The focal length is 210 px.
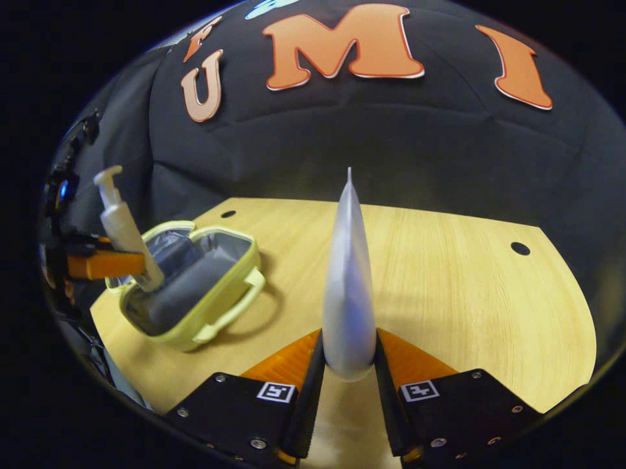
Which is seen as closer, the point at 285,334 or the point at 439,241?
the point at 285,334

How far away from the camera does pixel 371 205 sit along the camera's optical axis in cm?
53.4

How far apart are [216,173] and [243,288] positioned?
1.813 feet

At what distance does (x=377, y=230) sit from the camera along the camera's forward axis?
17.05 inches

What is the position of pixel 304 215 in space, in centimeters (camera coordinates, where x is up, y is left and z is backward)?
(5.5, 2.2, -54.2)

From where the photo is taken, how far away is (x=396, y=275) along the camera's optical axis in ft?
1.030

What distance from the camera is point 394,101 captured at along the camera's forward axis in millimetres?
310

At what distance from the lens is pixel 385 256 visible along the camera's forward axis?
35.8cm

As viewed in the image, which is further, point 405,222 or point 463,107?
point 405,222

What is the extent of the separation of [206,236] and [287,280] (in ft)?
0.751

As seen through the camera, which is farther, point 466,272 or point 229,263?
point 229,263

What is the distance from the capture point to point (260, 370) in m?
0.083

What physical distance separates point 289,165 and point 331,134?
163 mm

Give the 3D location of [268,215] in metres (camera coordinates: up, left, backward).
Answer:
(0.061, 0.125, -0.581)

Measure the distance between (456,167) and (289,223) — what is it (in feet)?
1.379

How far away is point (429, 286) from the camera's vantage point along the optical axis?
27.7 cm

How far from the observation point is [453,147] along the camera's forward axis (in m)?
0.323

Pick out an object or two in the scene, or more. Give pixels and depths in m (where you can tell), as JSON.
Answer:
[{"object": "wooden table", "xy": [460, 281], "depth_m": 0.268}, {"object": "white tube", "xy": [347, 273]}, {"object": "suitcase", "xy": [218, 294], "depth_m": 0.262}]
